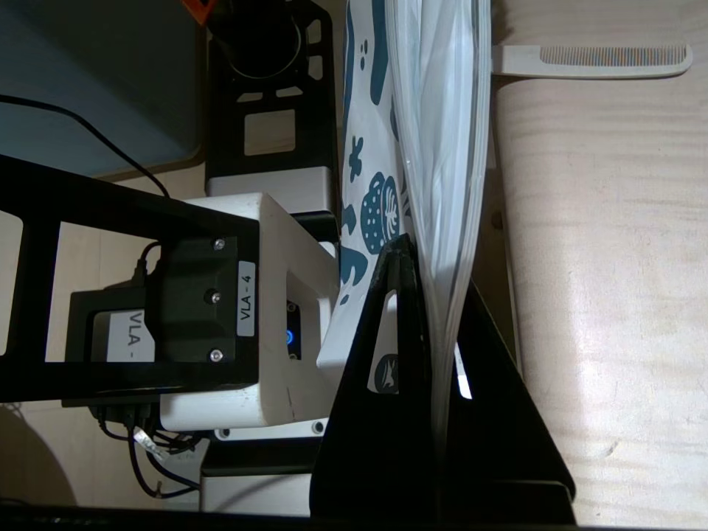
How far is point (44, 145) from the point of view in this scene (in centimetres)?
112.7

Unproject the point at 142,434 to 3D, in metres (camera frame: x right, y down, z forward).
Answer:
(-0.215, 0.172, 0.492)

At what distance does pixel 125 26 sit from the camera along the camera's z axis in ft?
2.81

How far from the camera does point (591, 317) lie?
29.8 centimetres

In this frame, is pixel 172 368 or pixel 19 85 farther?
pixel 19 85

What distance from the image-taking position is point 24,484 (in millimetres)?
1228

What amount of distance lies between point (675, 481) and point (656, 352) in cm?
7.4

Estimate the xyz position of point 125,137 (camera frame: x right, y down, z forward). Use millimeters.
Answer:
(-524, -293, 1109)

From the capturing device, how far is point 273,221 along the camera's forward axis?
29.6 cm

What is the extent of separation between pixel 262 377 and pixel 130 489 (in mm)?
1130

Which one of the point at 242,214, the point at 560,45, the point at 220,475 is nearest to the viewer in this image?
the point at 242,214

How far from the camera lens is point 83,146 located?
1.14 metres

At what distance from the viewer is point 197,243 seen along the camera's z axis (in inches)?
10.11

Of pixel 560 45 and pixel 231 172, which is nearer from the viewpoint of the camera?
pixel 560 45

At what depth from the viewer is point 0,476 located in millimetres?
1247

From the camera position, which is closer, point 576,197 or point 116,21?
point 576,197

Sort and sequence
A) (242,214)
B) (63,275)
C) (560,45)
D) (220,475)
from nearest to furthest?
(242,214)
(560,45)
(220,475)
(63,275)

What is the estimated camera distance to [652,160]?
12.22 inches

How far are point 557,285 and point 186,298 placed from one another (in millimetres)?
230

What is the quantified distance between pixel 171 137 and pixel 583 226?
1.03m

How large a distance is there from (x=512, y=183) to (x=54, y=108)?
987 millimetres

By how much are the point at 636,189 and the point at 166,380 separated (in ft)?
1.00

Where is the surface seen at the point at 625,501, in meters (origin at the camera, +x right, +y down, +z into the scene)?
(0.158, 0.138, 0.268)
